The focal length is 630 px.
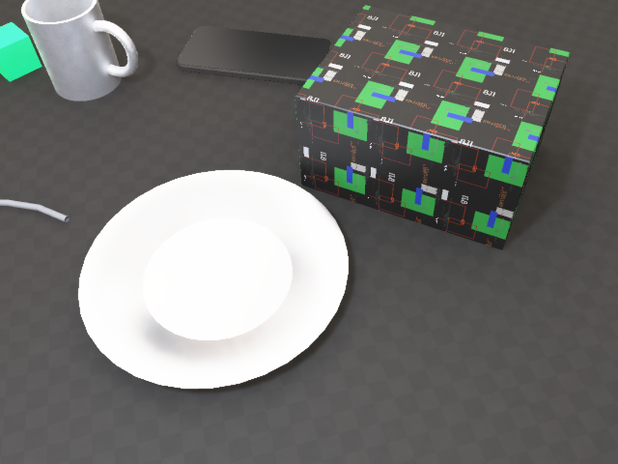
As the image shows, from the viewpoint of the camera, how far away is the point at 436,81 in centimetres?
48.3

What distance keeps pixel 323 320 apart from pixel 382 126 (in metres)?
0.148

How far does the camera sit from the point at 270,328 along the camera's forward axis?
45.6 cm

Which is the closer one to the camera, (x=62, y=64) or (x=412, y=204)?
(x=412, y=204)

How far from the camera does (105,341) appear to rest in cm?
44.5

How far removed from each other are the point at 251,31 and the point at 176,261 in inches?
12.34

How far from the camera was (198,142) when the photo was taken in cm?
59.6

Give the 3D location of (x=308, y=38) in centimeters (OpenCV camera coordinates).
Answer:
(0.0, -21.0, 68.3)

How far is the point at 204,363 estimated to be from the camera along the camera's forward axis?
0.435m

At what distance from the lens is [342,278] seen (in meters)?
0.469

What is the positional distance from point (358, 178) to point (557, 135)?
8.24 inches

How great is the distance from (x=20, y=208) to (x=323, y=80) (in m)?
0.284

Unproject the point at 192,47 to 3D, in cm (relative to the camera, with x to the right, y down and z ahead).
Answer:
(-12.4, -19.7, 68.0)

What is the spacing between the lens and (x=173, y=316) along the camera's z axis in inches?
18.51

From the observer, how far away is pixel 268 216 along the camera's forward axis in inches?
20.62

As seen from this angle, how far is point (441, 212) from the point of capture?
0.499 meters

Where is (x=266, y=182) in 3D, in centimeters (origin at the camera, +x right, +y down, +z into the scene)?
(-3.6, -4.2, 53.8)

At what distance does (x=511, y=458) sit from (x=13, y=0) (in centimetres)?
74.2
